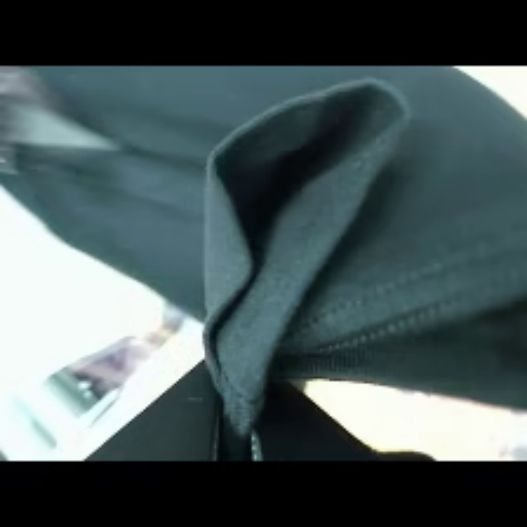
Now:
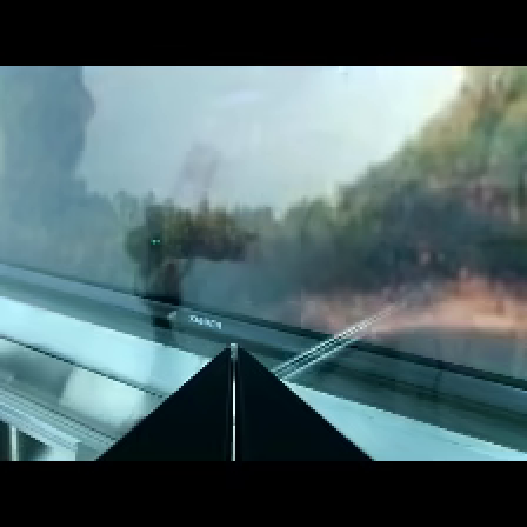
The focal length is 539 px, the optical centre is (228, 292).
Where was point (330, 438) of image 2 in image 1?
on the gripper
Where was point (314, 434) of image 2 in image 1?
on the gripper
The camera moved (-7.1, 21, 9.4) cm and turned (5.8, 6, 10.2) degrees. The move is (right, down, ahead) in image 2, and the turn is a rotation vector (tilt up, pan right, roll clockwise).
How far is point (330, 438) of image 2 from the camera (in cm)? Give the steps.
Match in image 1: it moves with the camera, so can't triangulate
Depth by eye: about 14.9 cm
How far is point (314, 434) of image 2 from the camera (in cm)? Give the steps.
Match in image 1: it moves with the camera, so can't triangulate
Depth by eye: about 15.1 cm
